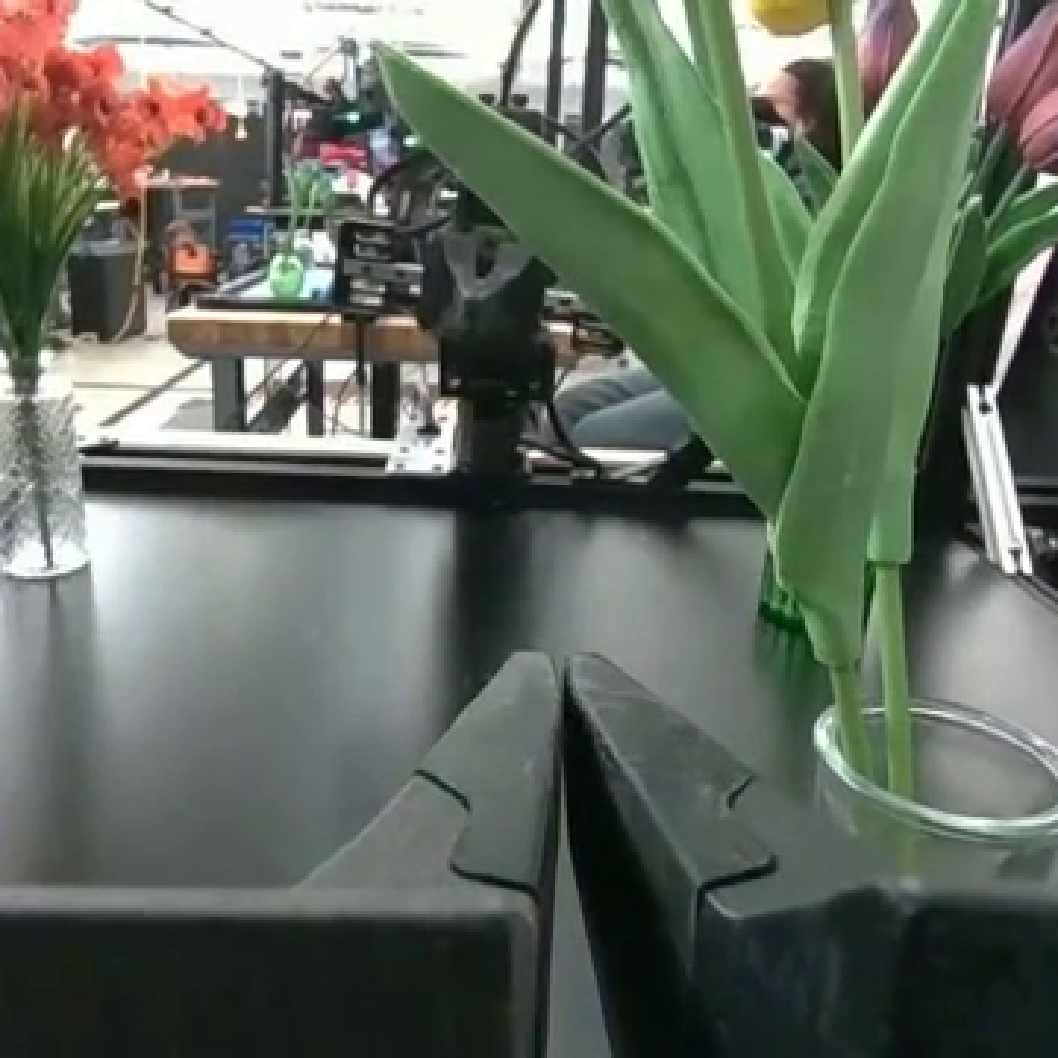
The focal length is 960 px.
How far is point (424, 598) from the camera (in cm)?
58.1
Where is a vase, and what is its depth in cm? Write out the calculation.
Location: (24, 398)
Edges: (24, 370), (45, 578)
Apparent size = √((45 - 24)² + (578 - 370)²) = 209 px
Real size ≈ 12.7 cm
Depth = focal length · real size / apparent size = 960 · 12.7 / 209 = 58.3 cm
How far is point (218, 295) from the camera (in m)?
1.898
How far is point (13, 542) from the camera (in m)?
0.583
